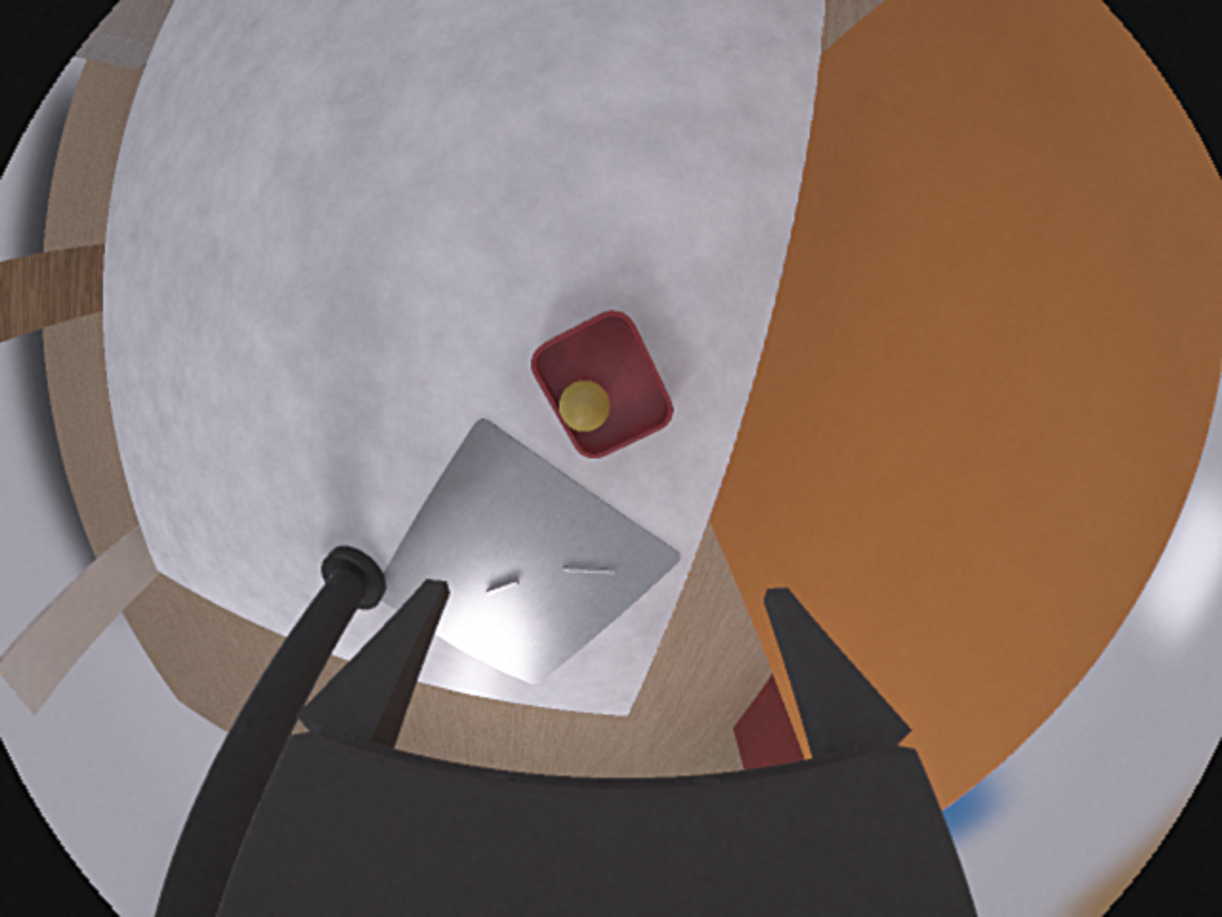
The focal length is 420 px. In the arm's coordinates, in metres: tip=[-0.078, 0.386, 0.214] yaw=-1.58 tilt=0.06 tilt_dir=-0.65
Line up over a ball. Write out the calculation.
Ball: at (585, 405)
Spot straight below the gripper: (601, 390)
Offset right in the picture ~ -0.013 m
Offset up in the picture ~ -0.010 m
Picture right, in the arm's axes = (cos(yaw), sin(yaw)) = (cos(-1.58), sin(-1.58)) = (-0.009, -1.000)
Picture up, in the arm's axes = (-sin(yaw), cos(yaw)) = (1.000, -0.009)
Move = offset right * picture right + offset up * picture up = -0.013 * (-0.009, -1.000) + (-0.010) * (1.000, -0.009) = (-0.010, 0.013) m
Goal = tip + move = (-0.078, 0.386) + (-0.010, 0.013) = (-0.088, 0.399) m
Distance to move = sqrt((-0.010)**2 + 0.013**2) = 0.016 m
Lined up before the move (within 0.02 m)? 0.016 < 0.02, so yes
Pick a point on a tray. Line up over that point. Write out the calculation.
Tray: at (615, 371)
Spot straight below the gripper: (601, 390)
Offset right in the picture ~ 0.012 m
Offset up in the picture ~ 0.010 m
Picture right, in the arm's axes = (cos(yaw), sin(yaw)) = (cos(-1.58), sin(-1.58)) = (-0.009, -1.000)
Picture up, in the arm's axes = (-sin(yaw), cos(yaw)) = (1.000, -0.009)
Move = offset right * picture right + offset up * picture up = 0.012 * (-0.009, -1.000) + 0.010 * (1.000, -0.009) = (0.010, -0.012) m
Goal = tip + move = (-0.078, 0.386) + (0.010, -0.012) = (-0.068, 0.374) m
Distance to move = sqrt(0.010**2 + (-0.012)**2) = 0.016 m
Lined up before the move (within 0.02 m)? 0.016 < 0.02, so yes
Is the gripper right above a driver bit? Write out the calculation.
Driver bit: at (589, 570)
Spot straight below the gripper: (601, 390)
Offset right in the picture ~ -0.011 m
Offset up in the picture ~ -0.203 m
Picture right, in the arm's axes = (cos(yaw), sin(yaw)) = (cos(-1.58), sin(-1.58)) = (-0.009, -1.000)
Picture up, in the arm's axes = (-sin(yaw), cos(yaw)) = (1.000, -0.009)
Move = offset right * picture right + offset up * picture up = -0.011 * (-0.009, -1.000) + (-0.203) * (1.000, -0.009) = (-0.203, 0.013) m
Goal = tip + move = (-0.078, 0.386) + (-0.203, 0.013) = (-0.281, 0.399) m
Distance to move = sqrt((-0.203)**2 + 0.013**2) = 0.203 m
Lined up (within 0.02 m)? 0.203 >= 0.02, so no
